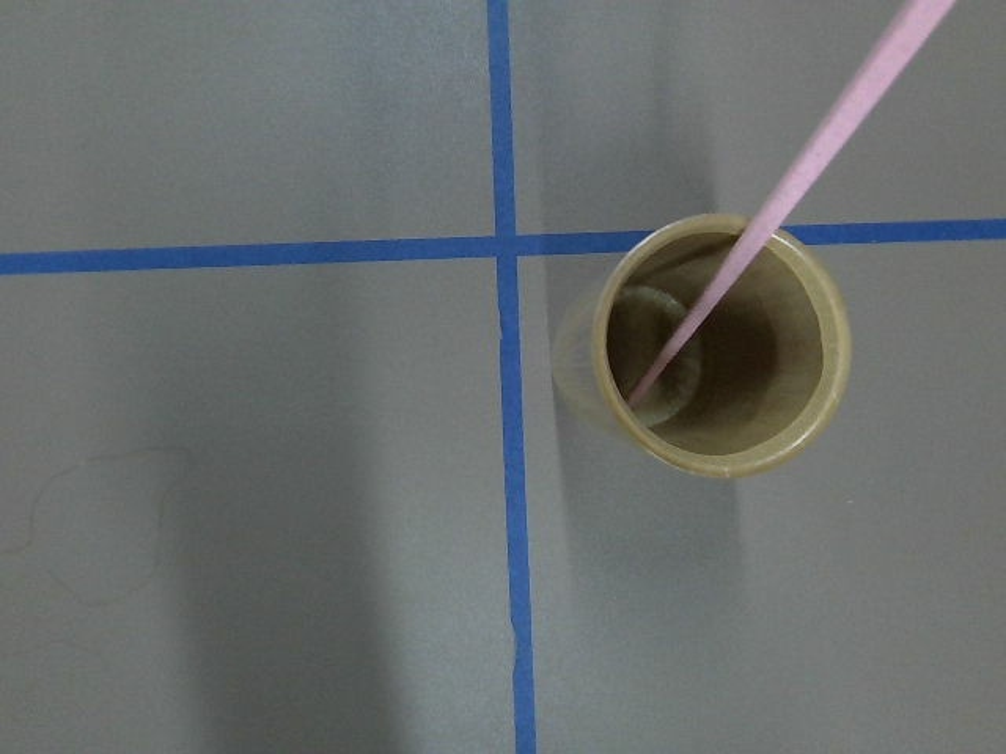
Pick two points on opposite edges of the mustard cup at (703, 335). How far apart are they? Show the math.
Actual size ≈ 8.2 cm
Edge pixels: (607, 280), (835, 410)
Size in the image = √((835 − 607)² + (410 − 280)²) = 262 px
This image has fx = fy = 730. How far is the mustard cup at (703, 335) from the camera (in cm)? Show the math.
Distance = focal length × actual size / size in the image = 730 × 8.2 / 262 = 22.8 cm
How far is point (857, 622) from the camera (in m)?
0.359
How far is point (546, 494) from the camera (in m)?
0.351
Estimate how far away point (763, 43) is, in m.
0.354
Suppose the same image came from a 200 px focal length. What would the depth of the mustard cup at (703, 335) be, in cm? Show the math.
Distance = focal length × actual size / size in the image = 200 × 8.2 / 262 = 6.3 cm
